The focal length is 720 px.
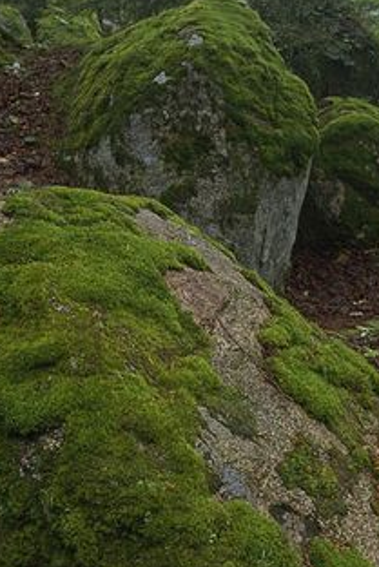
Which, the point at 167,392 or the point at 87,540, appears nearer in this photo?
the point at 87,540

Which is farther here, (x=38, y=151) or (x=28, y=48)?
(x=28, y=48)

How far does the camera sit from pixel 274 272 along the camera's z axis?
21.9ft

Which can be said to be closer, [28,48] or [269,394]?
[269,394]

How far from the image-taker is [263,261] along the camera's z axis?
21.3 feet

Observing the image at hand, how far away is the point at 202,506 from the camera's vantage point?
106 inches

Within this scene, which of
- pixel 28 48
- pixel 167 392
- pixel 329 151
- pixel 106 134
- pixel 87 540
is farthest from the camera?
pixel 28 48

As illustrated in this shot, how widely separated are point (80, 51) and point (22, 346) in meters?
8.30

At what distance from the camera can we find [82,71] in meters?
8.52

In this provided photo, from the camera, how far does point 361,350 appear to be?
18.3 feet

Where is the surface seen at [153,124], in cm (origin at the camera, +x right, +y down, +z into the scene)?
(-32, -142, 651)

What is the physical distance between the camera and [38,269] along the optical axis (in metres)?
3.46

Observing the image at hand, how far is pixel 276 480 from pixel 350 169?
553 cm

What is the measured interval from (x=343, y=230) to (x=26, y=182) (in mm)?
3359

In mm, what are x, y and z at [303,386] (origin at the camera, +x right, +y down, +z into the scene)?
(579, 523, 3611)

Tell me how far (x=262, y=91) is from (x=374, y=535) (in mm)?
4623

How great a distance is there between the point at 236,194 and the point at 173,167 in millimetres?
607

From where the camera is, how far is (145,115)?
21.5 feet

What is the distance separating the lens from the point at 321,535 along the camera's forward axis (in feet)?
9.65

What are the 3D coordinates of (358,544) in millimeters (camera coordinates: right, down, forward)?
(718, 1110, 3010)

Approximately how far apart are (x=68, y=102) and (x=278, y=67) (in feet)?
8.68

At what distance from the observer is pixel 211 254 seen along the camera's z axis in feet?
14.6

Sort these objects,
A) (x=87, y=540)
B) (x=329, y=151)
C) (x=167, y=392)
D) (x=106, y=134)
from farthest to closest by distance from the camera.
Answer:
(x=329, y=151) > (x=106, y=134) > (x=167, y=392) > (x=87, y=540)
